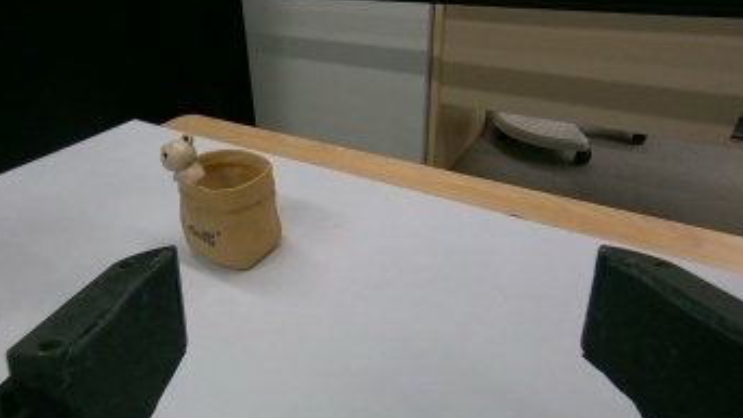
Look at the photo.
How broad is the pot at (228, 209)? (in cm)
8.1
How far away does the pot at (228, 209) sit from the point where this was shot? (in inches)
13.9
